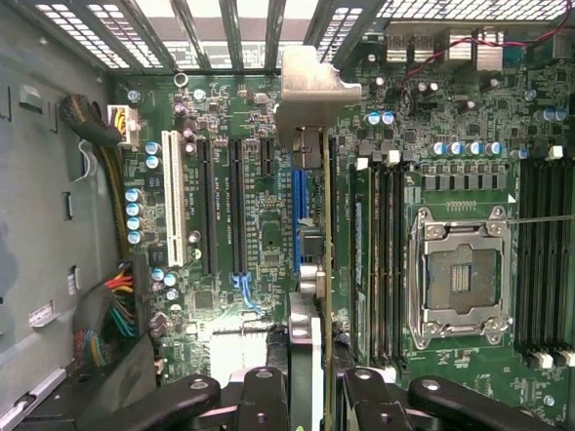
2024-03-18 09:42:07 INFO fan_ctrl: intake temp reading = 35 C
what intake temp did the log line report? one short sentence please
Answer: the log line reported an intake temp of 35 c.
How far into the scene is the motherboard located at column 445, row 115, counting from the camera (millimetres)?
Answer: 266 millimeters
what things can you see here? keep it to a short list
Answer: green circuit board, metal case, memory slots, wires, black gripper, held card
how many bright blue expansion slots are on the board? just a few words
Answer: just one
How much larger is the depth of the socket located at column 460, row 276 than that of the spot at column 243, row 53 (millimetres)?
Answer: 50 millimeters
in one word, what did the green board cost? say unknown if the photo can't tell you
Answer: unknown
